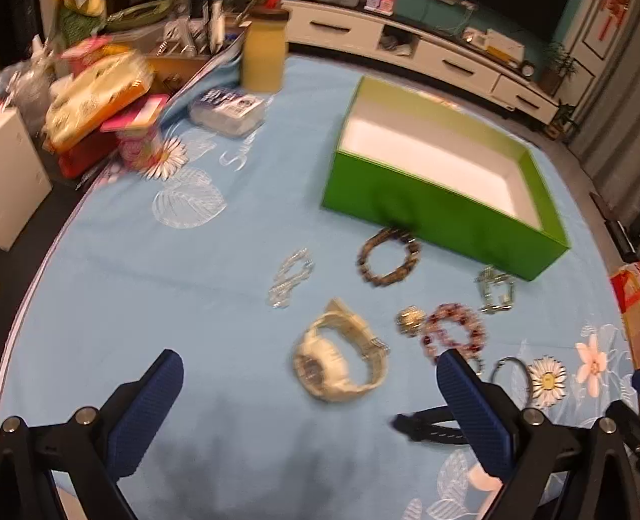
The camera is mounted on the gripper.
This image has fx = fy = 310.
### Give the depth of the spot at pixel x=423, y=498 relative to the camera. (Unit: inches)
around 6.8 in

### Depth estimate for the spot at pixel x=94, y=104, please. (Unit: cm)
around 22.0 cm

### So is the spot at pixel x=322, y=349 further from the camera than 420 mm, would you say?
nope

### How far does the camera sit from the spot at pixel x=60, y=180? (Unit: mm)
around 266 mm

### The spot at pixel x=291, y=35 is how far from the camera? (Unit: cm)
around 148.4 cm

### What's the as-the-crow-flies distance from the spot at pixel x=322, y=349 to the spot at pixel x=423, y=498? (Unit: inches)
around 5.9 in

